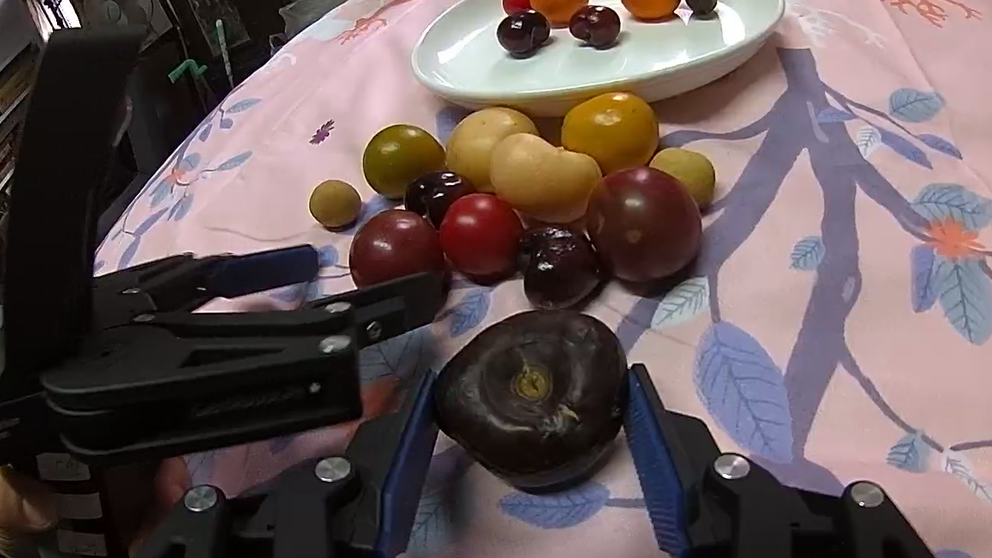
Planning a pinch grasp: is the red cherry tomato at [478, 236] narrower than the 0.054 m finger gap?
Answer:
Yes.
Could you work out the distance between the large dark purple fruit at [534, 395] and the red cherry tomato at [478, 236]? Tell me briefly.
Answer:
Around 0.082 m.
